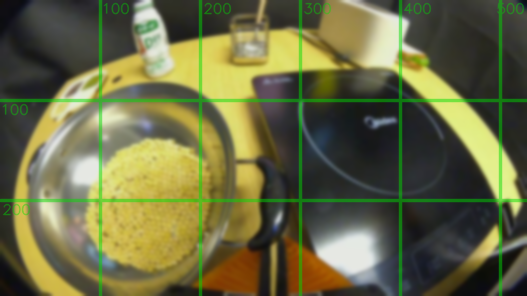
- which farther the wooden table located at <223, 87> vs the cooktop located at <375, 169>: the wooden table
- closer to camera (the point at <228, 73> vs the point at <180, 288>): the point at <180, 288>
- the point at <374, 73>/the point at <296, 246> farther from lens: the point at <374, 73>
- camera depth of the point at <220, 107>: 310 mm
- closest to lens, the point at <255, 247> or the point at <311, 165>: the point at <255, 247>
